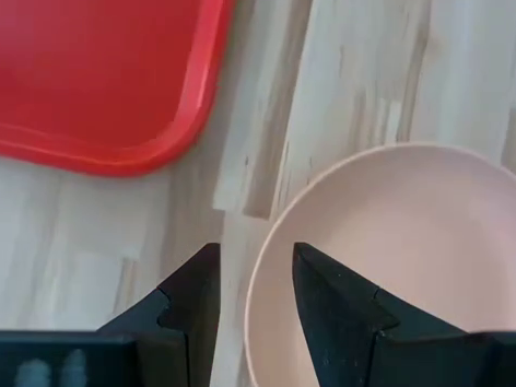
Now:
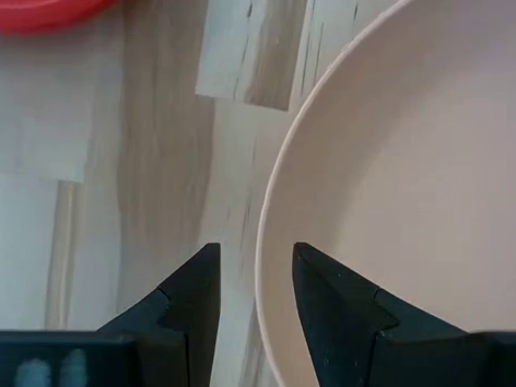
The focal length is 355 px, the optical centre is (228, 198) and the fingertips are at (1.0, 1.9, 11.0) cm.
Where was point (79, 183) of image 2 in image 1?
[136, 261]
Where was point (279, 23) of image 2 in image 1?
[264, 168]
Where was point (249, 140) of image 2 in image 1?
[244, 237]
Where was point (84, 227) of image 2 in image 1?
[137, 289]
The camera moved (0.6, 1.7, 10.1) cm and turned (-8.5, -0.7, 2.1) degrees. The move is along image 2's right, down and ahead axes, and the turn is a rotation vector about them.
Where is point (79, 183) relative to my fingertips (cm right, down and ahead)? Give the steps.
Match in image 1: (136, 261)
Lens distortion: small
Without the rotation = (136, 261) rotated by (8.5, 0.7, -2.1) degrees = (143, 211)
Parallax in x = 143 − 79 = 64 px
Pixels from centre = 143 − 228 = -85 px
Depth = (focal length × move right − pixels from centre × move ahead) ÷ parallax = (355 × 0.6 − (-85) × 10.1) ÷ 64 = (213 − (-858.5)) ÷ 64 = 1071.5 ÷ 64 = 16.7 cm
Right of the camera = (x − centre x) × depth ÷ focal length = (79 − 228) × 16.7 ÷ 355 = -7.0 cm
Down from the camera = (y − centre y) × depth ÷ focal length = (183 − 198) × 16.7 ÷ 355 = -0.7 cm
Offset = (right, down, depth) − fingertips = (-7.0, -0.7, 16.7) − (1.0, 1.9, 11.0) = (-8.0, -2.6, 5.7) cm
Between the fingers? no
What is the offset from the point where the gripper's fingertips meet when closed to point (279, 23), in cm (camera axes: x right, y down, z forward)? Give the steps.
Match in image 1: (264, 168)
Lens distortion: small
Without the rotation = (264, 168) rotated by (8.5, 0.7, -2.1) degrees = (267, 112)
Parallax in y = 112 − 23 = 89 px
Pixels from centre = 112 − 198 = -86 px
Depth = (focal length × move down − pixels from centre × move ahead) ÷ parallax = (355 × 1.7 − (-86) × 10.1) ÷ 89 = (603.5 − (-868.6)) ÷ 89 = 1472.1 ÷ 89 = 16.5 cm
Right of the camera = (x − centre x) × depth ÷ focal length = (279 − 228) × 16.5 ÷ 355 = 2.4 cm
Down from the camera = (y − centre y) × depth ÷ focal length = (23 − 198) × 16.5 ÷ 355 = -8.1 cm
Offset = (right, down, depth) − fingertips = (2.4, -8.1, 16.5) − (1.0, 1.9, 11.0) = (1.4, -10.0, 5.5) cm
Between the fingers? no
